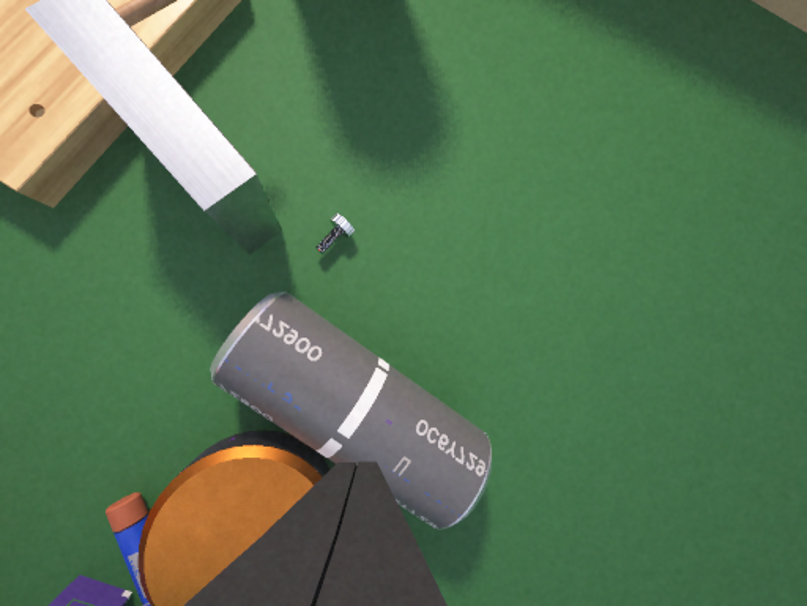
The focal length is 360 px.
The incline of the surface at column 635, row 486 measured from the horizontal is 0 deg.
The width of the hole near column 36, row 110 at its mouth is 0.6 centimeters.
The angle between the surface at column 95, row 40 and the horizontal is 0 deg.
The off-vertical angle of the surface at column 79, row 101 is 90 deg.
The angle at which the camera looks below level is 78 deg.
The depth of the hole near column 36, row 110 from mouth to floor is 0.4 centimeters.
